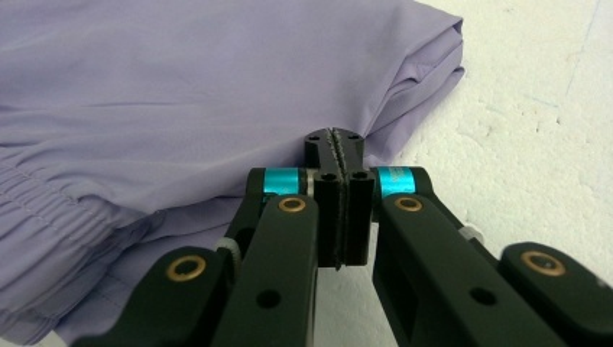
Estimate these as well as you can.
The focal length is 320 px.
What's the range from the camera to pixel (279, 223)?
(A) 4 in
(B) 3 in
(B) 3 in
The gathered waistband at pixel (51, 210) is how far from the camera? No need to be exact.
4 in.
Which sits in front relative to the camera, pixel (100, 236) or pixel (133, 65)?
(A) pixel (133, 65)
(B) pixel (100, 236)
(B) pixel (100, 236)
Estimate depth: pixel (246, 52).
(A) 8 in
(B) 5 in
(B) 5 in
Distance of pixel (100, 236) relative to pixel (473, 116)?
(A) 13 in
(B) 6 in
(B) 6 in
Along the viewing direction, how far away is pixel (473, 116)?
(A) 5 in
(B) 3 in
(A) 5 in
is pixel (246, 81) closer than 10 in to the camera
(A) Yes
(B) No
(A) Yes
Camera-to-pixel (339, 61) range? No need to be exact.
5 in.
